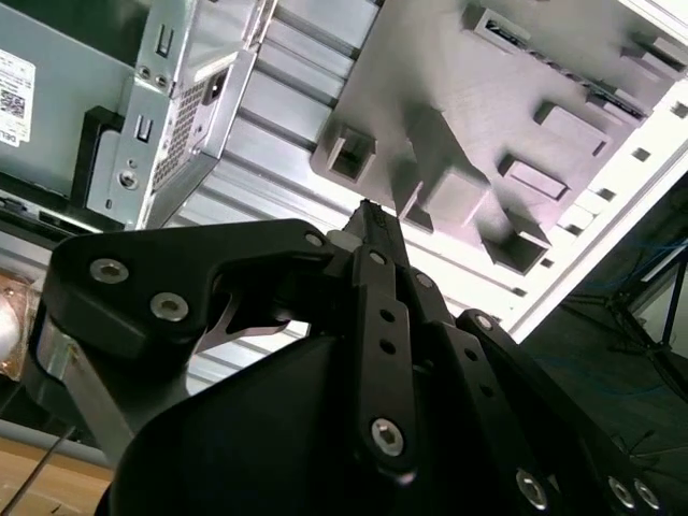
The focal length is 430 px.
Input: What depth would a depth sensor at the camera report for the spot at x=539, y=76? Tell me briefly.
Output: Close to 0.312 m.
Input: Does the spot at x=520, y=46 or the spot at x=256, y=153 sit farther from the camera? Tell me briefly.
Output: The more distant is the spot at x=256, y=153.
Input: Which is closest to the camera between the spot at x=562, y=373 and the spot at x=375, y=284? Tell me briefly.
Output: It looks like the spot at x=375, y=284 is nearer.
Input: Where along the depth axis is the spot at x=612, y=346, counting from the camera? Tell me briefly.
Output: Roughly 1.524 m from the viewpoint.
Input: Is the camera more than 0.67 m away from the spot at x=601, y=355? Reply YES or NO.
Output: YES
